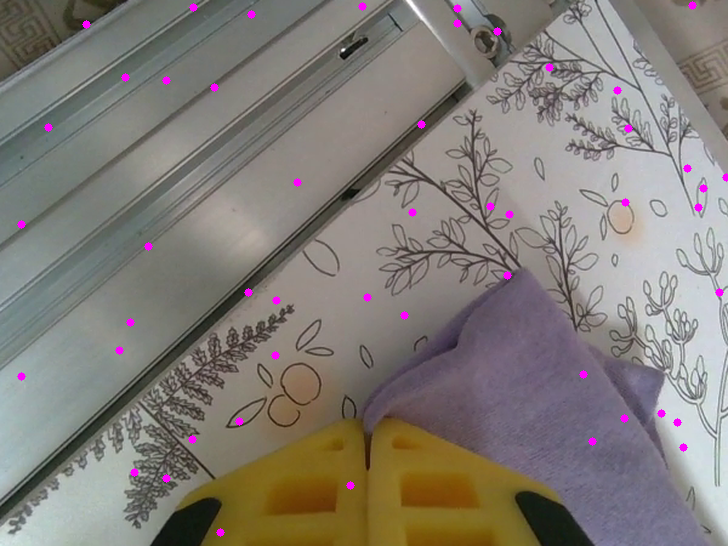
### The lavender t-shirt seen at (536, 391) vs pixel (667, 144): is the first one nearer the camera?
yes

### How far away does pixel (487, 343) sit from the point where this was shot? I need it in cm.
Its depth is about 10.1 centimetres.

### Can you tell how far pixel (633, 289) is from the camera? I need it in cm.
12.5 centimetres, roughly.

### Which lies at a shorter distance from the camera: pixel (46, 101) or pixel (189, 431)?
Pixel (189, 431) sits closer.

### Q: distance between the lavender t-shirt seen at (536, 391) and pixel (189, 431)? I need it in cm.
It comes to 7.2 centimetres.

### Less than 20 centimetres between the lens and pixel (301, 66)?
yes

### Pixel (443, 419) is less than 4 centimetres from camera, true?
no

